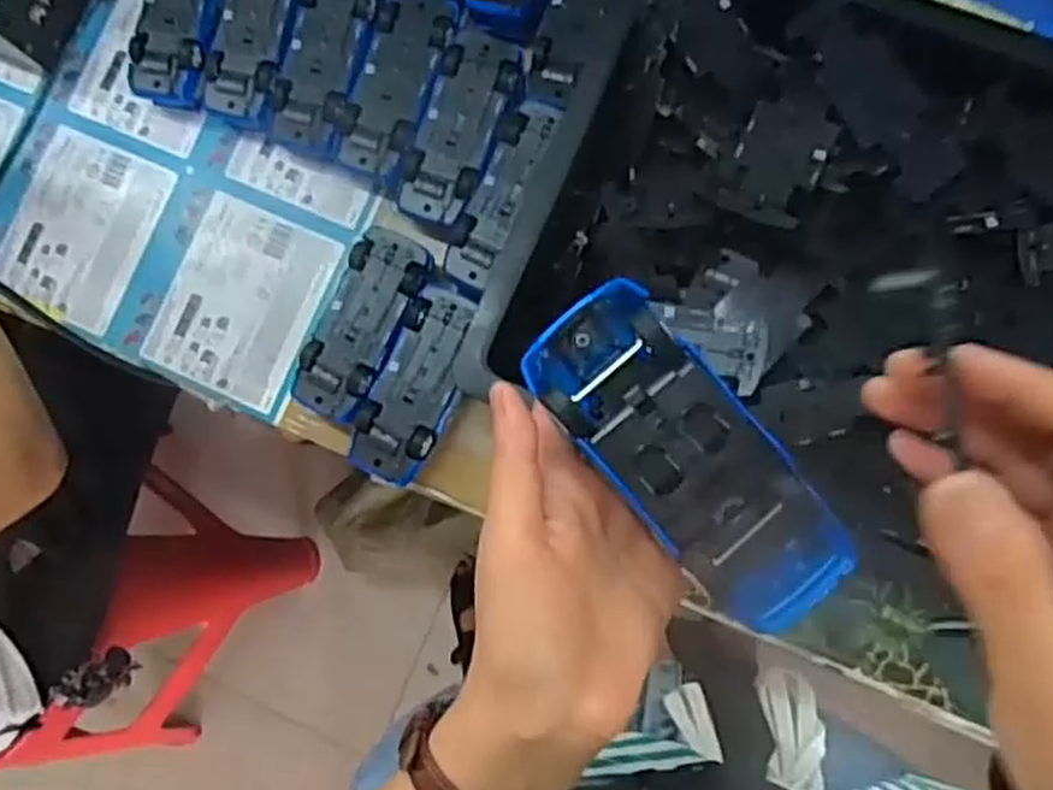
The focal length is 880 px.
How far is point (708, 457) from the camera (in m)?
0.300
